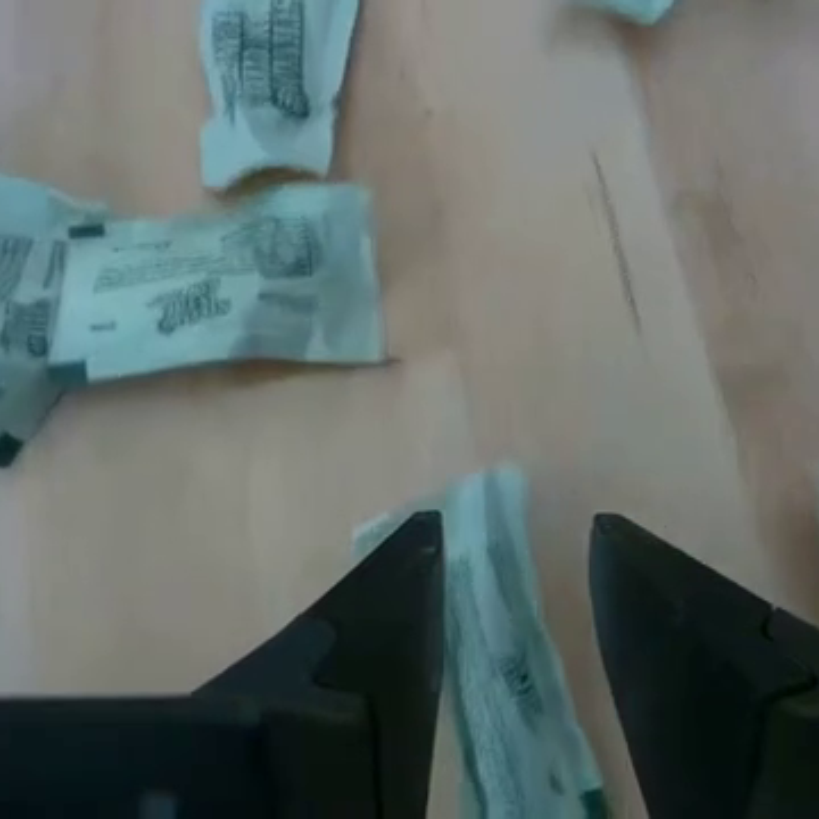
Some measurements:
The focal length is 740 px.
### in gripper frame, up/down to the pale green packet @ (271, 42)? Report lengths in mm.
It's 76 millimeters up.

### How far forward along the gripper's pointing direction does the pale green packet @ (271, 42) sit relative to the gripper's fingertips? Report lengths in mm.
Around 67 millimeters to go.

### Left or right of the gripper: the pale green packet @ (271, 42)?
Left, as far as I can tell.

